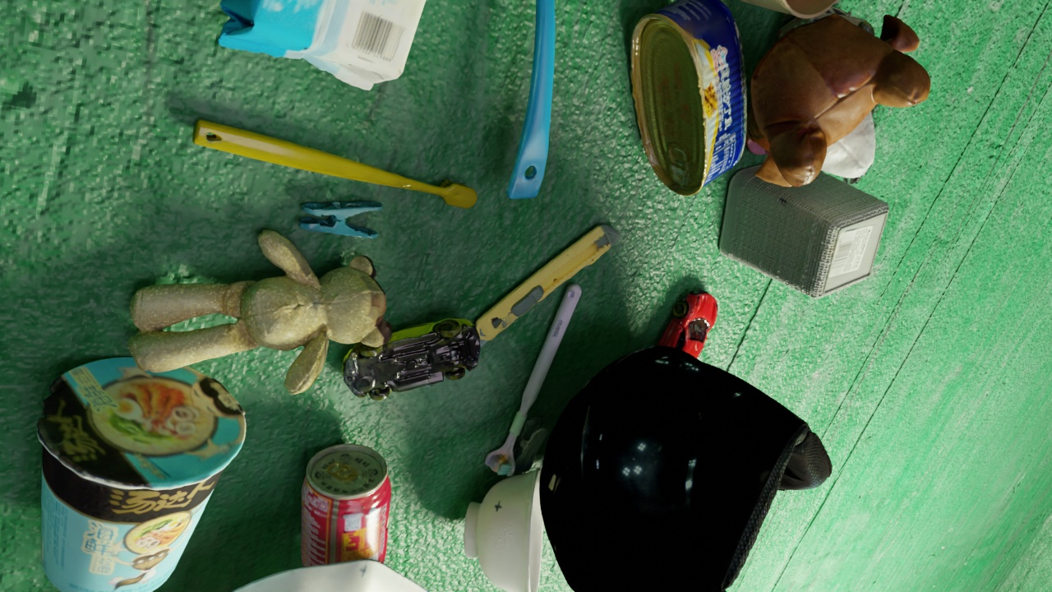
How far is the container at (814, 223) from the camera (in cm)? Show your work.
Opposite edges: (727, 189), (875, 258)
True size parallel to the image plane ≈ 14.9 cm
Size in pixels = √((875 − 727)² + (258 − 189)²) = 163 px
Focal length ≈ 750 px
Depth = focal length × true size / size in pixels = 750 × 14.9 / 163 = 68.6 cm
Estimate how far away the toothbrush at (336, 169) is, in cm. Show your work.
Opposite edges: (193, 130), (476, 201)
True size parallel to the image plane ≈ 18.6 cm
Size in pixels = √((476 − 193)² + (201 − 130)²) = 292 px
Depth = focal length × true size / size in pixels = 750 × 18.6 / 292 = 47.8 cm
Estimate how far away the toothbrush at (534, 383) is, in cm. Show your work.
Opposite edges: (569, 285), (498, 474)
True size parallel to the image plane ≈ 17.8 cm
Size in pixels = √((569 − 498)² + (474 − 285)²) = 202 px
Depth = focal length × true size / size in pixels = 750 × 17.8 / 202 = 66.1 cm
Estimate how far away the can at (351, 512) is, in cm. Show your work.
Opposite edges: (345, 443), (345, 561)
True size parallel to the image plane ≈ 9.1 cm
Size in pixels = 561 − 443 = 118 px
Depth = focal length × true size / size in pixels = 750 × 9.1 / 118 = 57.8 cm
